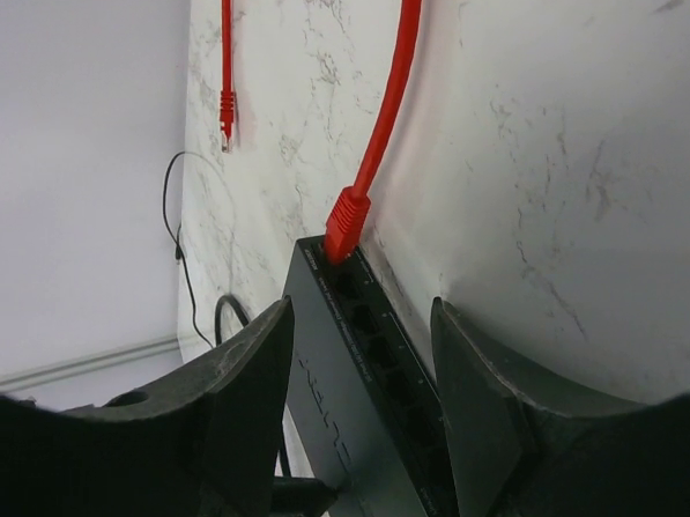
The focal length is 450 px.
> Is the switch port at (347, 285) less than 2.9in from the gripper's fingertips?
yes
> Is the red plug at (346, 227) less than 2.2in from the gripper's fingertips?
yes
